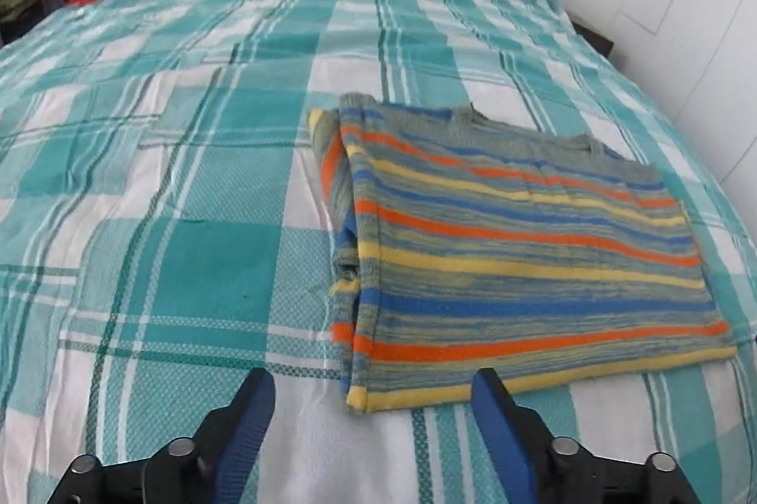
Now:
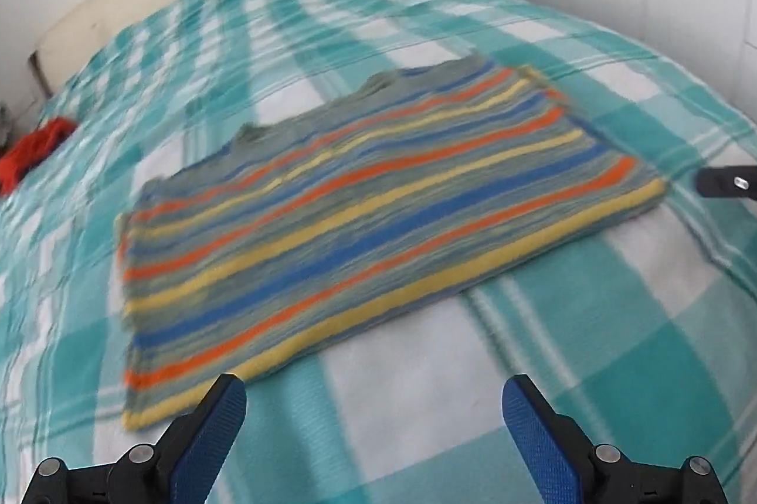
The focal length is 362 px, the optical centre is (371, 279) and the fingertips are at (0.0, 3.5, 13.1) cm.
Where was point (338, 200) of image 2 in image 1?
[587, 257]
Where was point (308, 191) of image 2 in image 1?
[563, 232]
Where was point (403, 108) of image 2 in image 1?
[608, 187]
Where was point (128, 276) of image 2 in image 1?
[366, 208]
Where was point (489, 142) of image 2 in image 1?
[662, 261]
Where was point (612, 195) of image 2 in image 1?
[712, 344]
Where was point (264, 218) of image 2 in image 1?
[525, 234]
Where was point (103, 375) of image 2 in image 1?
[276, 308]
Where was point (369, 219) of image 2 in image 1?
[604, 286]
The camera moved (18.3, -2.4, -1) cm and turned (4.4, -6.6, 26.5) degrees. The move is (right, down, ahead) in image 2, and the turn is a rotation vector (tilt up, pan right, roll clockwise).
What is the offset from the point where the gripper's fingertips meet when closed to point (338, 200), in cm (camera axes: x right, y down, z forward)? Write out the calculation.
Same point in image 1: (587, 257)
Lens distortion: too large to triangulate
Estimated depth ≈ 23.1 cm
Right of the camera = (x − centre x) × depth ÷ focal length = (338 − 371) × 23.1 ÷ 362 = -2.1 cm
Down from the camera = (y − centre y) × depth ÷ focal length = (200 − 279) × 23.1 ÷ 362 = -5.0 cm
From the fingertips = (right, down, depth) − fingertips = (-2.1, -5.0, 23.1) − (0.0, 3.5, 13.1) = (-2.1, -8.5, 10.0) cm
Would the fingertips close on that exact spot? no
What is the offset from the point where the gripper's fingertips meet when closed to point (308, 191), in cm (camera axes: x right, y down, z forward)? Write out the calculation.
Same point in image 1: (563, 232)
Lens distortion: large, but it mostly cancels out here
Without the rotation = (563, 232) rotated by (-4.4, 6.6, -26.5) degrees = (577, 163)
Shift in x = 577 − 308 = 269 px
Pixels from centre = 577 − 371 = 206 px
Depth = (focal length × move right − pixels from centre × move ahead) ÷ shift = (362 × 18.3 − 206 × (-1)) ÷ 269 = (6624.6 − (-206)) ÷ 269 = 6830.6 ÷ 269 = 25.4 cm
Right of the camera ≈ -4.6 cm
Down from the camera ≈ -6.4 cm
From the fingertips = (right, down, depth) − fingertips = (-4.6, -6.4, 25.4) − (0.0, 3.5, 13.1) = (-4.6, -9.9, 12.3) cm
Would the fingertips close on that exact spot? no
